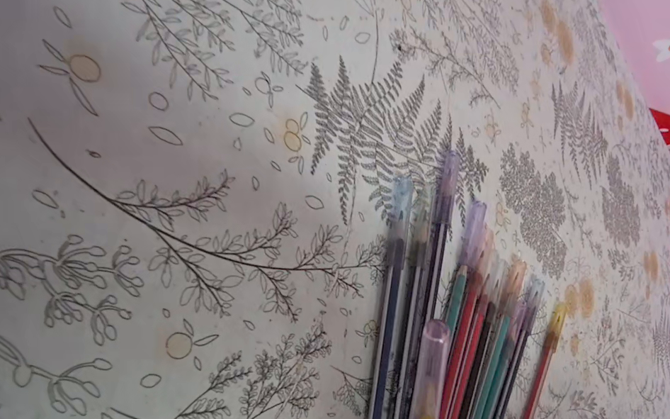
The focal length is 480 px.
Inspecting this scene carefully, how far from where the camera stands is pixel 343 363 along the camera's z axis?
0.729 ft

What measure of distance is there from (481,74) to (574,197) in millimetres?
175

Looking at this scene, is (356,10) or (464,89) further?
(464,89)

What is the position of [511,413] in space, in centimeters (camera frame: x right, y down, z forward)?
(12.7, 13.9, 31.5)

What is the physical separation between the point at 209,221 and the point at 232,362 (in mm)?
51

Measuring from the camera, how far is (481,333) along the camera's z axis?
0.962 ft

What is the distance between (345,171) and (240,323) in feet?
0.28

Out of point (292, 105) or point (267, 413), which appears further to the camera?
point (292, 105)

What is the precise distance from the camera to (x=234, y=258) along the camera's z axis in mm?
197

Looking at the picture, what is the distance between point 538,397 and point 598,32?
410 mm

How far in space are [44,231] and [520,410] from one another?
0.996ft

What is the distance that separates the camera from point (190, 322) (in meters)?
0.18

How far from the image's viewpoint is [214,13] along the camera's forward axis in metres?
0.21

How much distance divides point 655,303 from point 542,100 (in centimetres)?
38.9

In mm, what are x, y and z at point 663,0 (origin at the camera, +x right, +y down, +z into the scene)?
(403, -241, 538)

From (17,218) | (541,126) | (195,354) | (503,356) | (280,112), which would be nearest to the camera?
(17,218)

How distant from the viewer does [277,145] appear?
0.22 m

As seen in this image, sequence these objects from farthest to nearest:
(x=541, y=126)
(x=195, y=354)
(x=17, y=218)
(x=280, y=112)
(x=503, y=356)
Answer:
(x=541, y=126) → (x=503, y=356) → (x=280, y=112) → (x=195, y=354) → (x=17, y=218)

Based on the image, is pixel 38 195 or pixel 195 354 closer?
pixel 38 195

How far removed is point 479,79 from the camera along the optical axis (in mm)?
334

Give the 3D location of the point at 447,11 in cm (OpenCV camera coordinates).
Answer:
(7.6, -12.0, 31.6)

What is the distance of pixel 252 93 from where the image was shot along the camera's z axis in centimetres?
21.3

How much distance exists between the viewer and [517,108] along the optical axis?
36.9 centimetres
